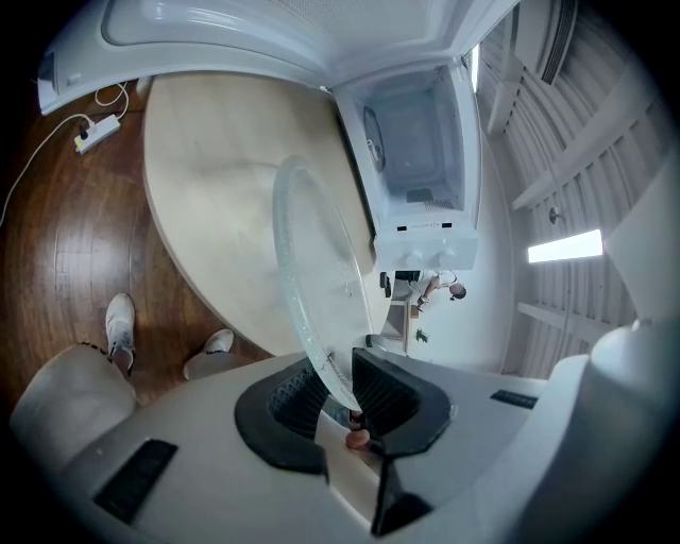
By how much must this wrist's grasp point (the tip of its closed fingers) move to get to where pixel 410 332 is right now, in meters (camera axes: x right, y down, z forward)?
(0.972, 0.792, 1.959)

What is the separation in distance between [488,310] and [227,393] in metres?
3.337

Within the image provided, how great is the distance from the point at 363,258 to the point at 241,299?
295 mm

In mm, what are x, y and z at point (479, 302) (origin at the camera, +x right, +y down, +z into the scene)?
(2345, 516, 2193)

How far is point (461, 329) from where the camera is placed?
232.6cm

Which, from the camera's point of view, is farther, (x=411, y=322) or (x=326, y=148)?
(x=411, y=322)

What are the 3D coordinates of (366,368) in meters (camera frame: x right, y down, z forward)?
(0.016, 0.059, 0.089)

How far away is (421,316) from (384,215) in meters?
2.820

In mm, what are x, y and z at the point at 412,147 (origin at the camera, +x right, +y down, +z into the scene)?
(227, -393, 406)

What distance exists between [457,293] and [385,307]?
8.316ft

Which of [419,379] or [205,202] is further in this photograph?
[205,202]

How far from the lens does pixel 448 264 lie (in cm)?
34.0

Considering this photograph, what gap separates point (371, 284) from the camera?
428 millimetres

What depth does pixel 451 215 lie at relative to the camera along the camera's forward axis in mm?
297

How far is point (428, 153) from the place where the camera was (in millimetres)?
402

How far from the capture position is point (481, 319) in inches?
85.33

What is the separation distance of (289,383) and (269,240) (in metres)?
0.120

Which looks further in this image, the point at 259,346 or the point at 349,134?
the point at 349,134

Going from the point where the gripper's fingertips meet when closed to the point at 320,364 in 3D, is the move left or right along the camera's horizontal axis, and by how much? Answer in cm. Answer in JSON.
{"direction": "left", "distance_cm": 1.9}

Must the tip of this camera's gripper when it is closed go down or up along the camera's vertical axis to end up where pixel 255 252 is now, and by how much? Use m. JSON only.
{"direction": "up", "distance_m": 0.070}

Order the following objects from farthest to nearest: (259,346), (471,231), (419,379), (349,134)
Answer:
(471,231), (349,134), (259,346), (419,379)

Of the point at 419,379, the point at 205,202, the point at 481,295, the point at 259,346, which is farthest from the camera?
the point at 481,295

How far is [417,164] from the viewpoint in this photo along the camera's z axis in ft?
1.439

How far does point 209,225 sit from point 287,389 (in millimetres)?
116

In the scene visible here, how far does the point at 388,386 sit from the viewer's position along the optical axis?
0.072 metres

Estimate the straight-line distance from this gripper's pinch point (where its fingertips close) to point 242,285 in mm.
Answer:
98

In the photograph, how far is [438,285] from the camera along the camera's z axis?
244.5 centimetres
